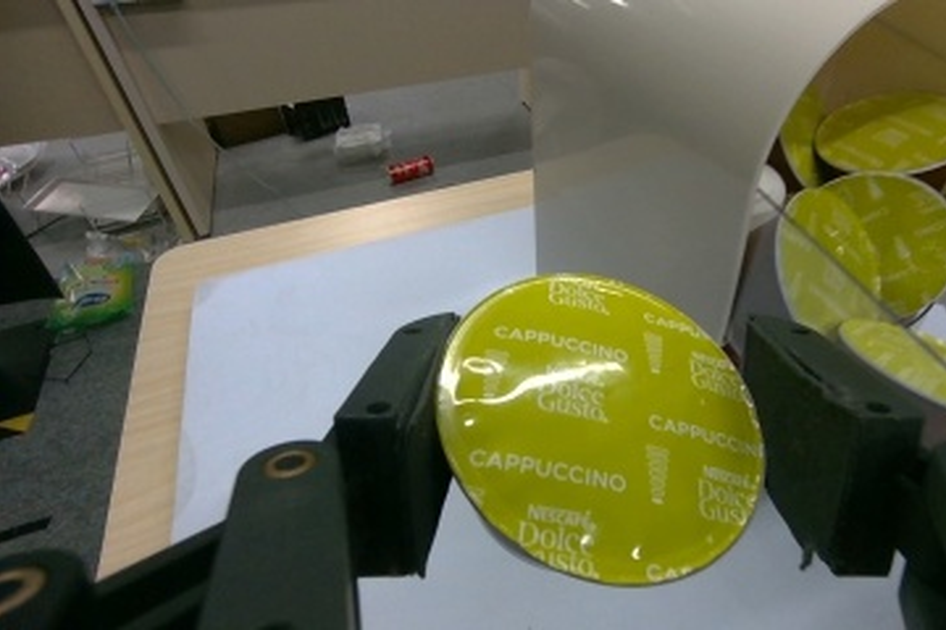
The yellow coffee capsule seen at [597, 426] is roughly 2 inches across.
